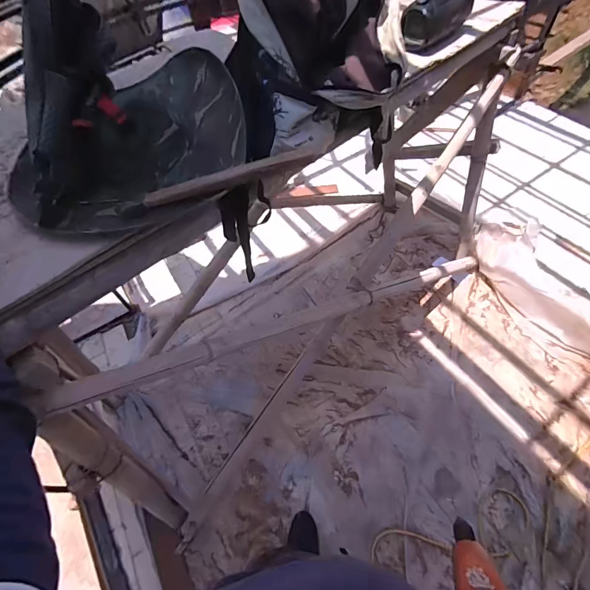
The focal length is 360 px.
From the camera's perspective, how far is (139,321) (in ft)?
5.379

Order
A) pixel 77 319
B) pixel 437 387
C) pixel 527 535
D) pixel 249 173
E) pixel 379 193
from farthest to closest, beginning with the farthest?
pixel 379 193 → pixel 77 319 → pixel 437 387 → pixel 527 535 → pixel 249 173

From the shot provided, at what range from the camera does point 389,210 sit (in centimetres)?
191.0

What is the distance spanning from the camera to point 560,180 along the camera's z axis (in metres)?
1.990

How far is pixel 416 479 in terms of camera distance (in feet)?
4.074

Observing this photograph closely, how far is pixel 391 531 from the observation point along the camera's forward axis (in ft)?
3.832

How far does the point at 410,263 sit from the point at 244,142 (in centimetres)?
127.7

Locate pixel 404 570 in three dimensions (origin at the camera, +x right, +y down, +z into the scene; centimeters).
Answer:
(33.2, 82.3, 110.7)

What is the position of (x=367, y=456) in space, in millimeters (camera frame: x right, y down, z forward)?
(260, 569, 1298)

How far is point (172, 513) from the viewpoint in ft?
3.995

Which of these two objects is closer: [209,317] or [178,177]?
[178,177]

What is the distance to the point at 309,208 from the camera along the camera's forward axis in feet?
6.429

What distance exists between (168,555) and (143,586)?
98mm

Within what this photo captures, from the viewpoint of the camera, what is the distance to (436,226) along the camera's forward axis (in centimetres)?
177.0

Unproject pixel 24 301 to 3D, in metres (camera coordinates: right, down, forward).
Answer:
(-0.360, 0.007, 0.506)

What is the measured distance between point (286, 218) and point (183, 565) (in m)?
1.500

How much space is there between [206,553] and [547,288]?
5.706 feet

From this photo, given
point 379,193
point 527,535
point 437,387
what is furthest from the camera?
point 379,193

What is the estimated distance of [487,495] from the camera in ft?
3.908

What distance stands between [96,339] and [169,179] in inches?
49.90

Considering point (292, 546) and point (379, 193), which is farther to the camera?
point (379, 193)

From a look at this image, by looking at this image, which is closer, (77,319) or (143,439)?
(143,439)

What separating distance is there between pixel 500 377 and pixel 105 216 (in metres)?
1.430
